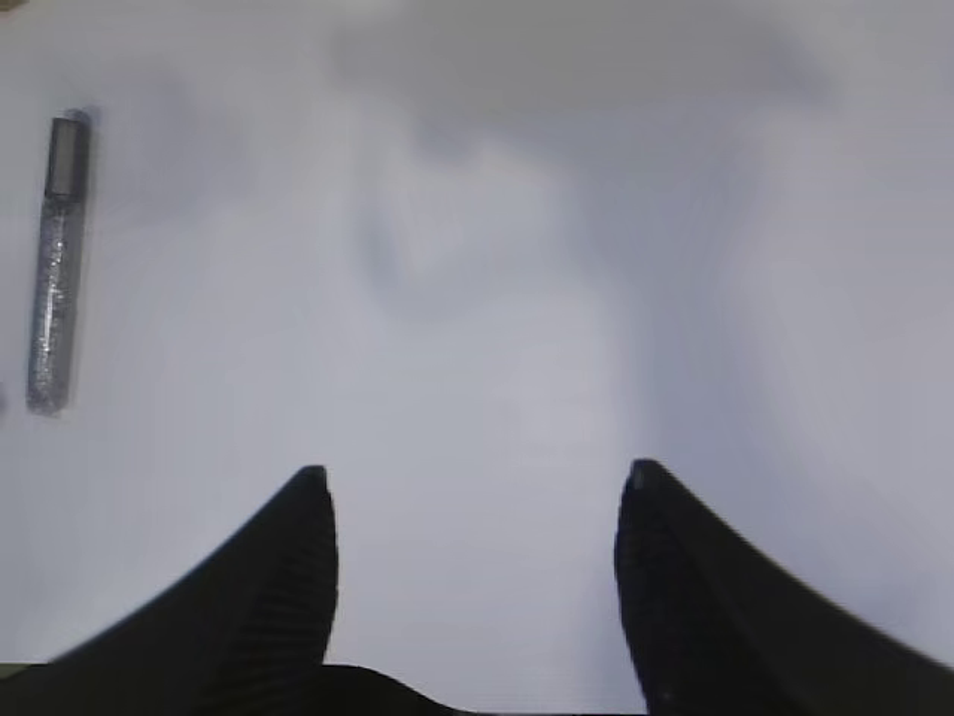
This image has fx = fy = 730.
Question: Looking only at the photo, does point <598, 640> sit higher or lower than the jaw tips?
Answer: Lower.

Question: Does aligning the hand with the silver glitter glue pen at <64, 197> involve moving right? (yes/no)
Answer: No.

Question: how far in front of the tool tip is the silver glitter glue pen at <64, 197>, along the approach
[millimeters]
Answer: About 205 mm.

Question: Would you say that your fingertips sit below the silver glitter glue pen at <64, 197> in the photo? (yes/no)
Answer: Yes.

